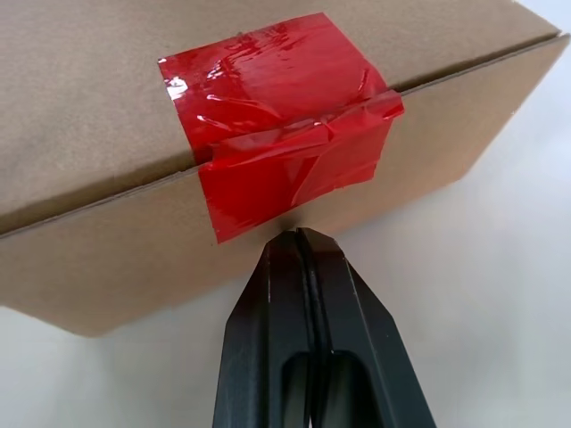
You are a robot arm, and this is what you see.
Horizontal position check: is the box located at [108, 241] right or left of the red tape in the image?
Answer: Left
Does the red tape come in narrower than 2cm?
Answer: No
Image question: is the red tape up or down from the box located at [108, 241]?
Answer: Up
